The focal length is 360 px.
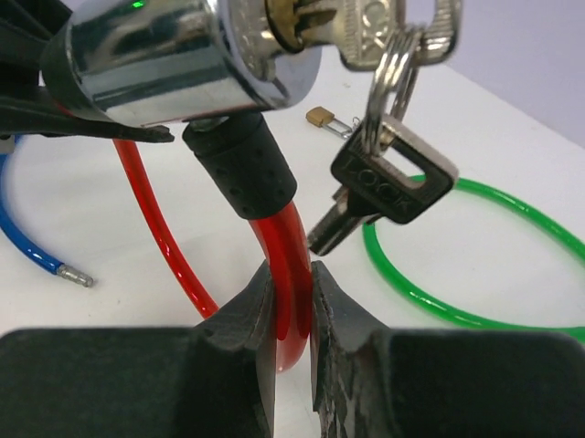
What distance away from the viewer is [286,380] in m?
0.25

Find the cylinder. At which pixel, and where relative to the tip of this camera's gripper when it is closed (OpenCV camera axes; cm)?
(174,55), offset (-2.4, -5.3, -7.7)

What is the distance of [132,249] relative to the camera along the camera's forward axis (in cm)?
32.7

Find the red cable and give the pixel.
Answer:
(294, 246)

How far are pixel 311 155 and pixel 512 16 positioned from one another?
353 millimetres

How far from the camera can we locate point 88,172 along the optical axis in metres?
0.40

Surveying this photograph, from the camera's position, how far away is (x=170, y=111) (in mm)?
84

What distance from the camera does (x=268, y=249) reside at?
10.9 cm

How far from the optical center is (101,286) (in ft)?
0.98

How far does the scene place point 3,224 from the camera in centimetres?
33.5

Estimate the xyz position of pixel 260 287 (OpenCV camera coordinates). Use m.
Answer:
(-0.011, 0.019, 0.107)

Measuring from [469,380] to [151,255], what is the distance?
0.33 meters

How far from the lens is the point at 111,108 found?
0.09 metres

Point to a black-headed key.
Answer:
(391,182)

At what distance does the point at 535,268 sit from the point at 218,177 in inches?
13.04

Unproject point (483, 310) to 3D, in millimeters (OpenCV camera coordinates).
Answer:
(154, 72, 291)

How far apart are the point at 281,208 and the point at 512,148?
0.46 meters

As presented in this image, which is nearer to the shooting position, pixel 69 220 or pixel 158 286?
pixel 158 286

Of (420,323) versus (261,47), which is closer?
(261,47)

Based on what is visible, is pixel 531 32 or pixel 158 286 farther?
pixel 531 32
